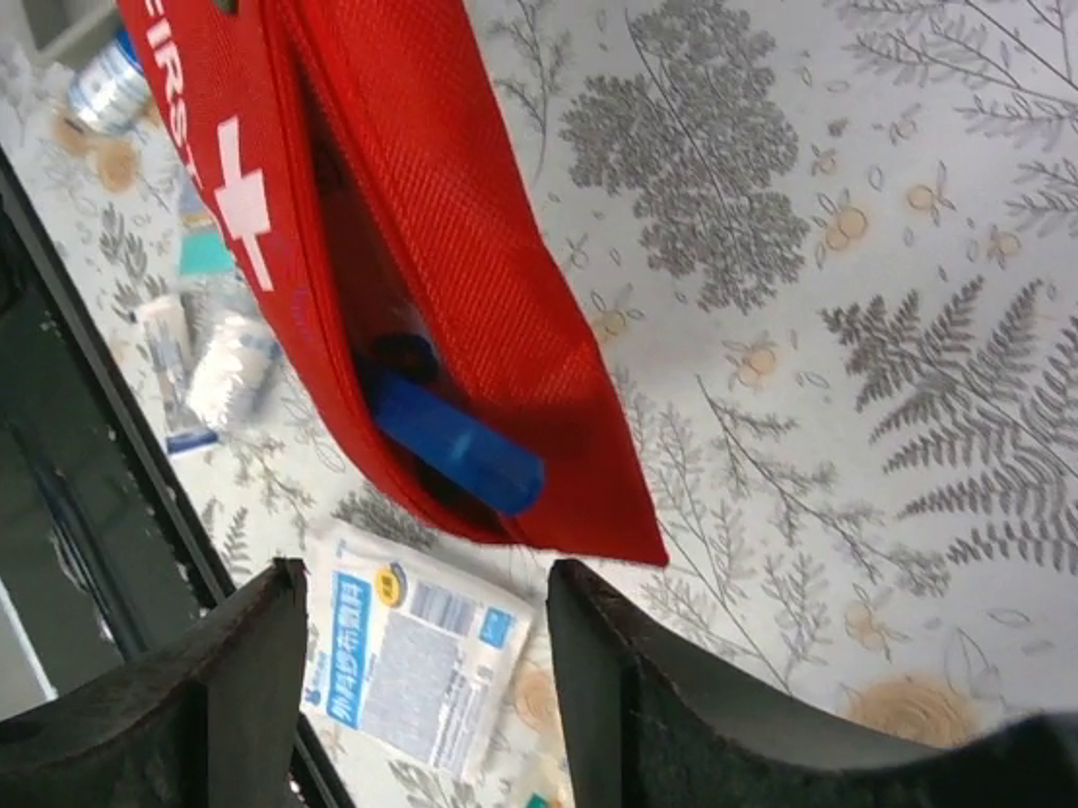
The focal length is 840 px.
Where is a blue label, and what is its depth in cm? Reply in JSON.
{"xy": [352, 591], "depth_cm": 38.2}
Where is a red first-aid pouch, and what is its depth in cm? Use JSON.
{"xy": [323, 96], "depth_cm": 12.9}
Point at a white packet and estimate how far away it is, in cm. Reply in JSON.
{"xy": [420, 626], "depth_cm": 37.1}
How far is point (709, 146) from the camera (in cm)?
33.7
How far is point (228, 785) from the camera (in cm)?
9.2
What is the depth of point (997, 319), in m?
0.30
